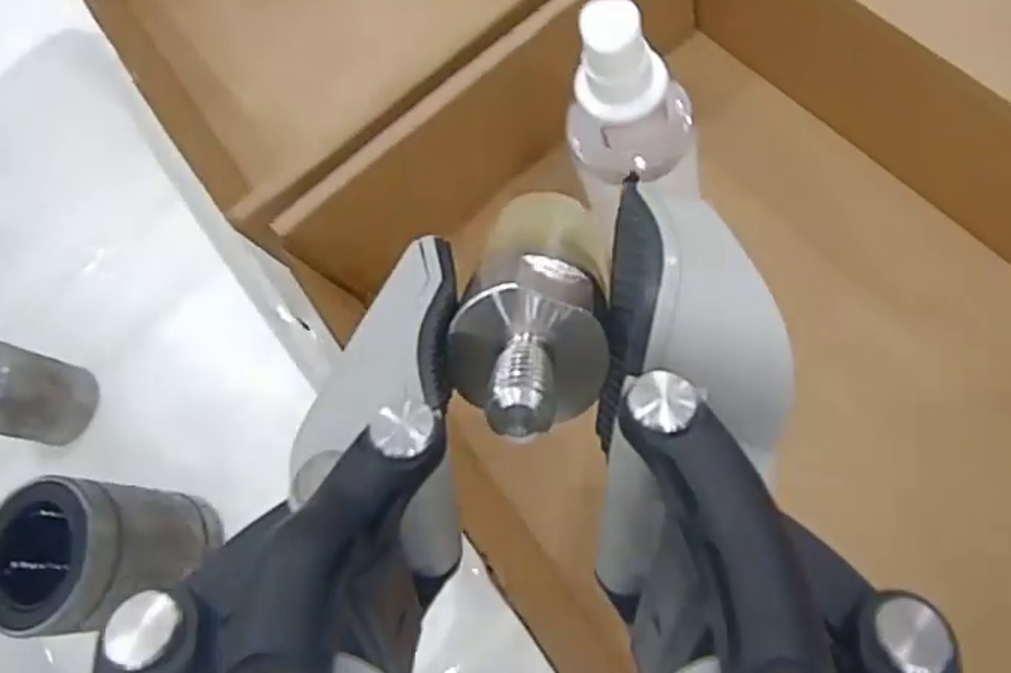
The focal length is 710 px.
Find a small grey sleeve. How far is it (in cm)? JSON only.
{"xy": [20, 386], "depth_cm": 29.3}
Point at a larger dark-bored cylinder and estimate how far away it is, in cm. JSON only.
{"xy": [79, 548], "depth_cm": 22.6}
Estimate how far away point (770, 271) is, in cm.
28.2
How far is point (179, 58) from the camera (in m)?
0.409
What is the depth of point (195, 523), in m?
0.278
